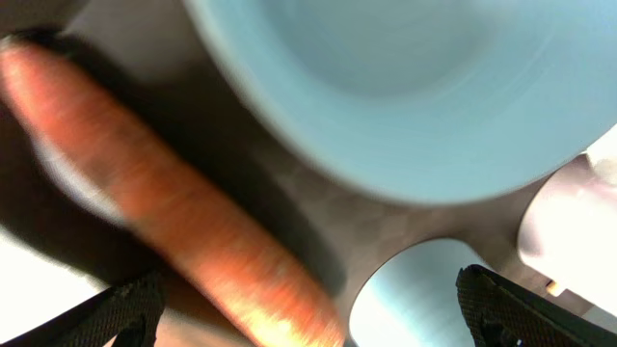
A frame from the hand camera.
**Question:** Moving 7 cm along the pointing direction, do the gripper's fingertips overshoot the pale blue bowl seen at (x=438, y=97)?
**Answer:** Yep

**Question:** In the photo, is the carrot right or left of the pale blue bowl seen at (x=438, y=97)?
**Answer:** left

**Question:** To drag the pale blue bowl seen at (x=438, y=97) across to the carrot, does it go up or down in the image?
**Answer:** down

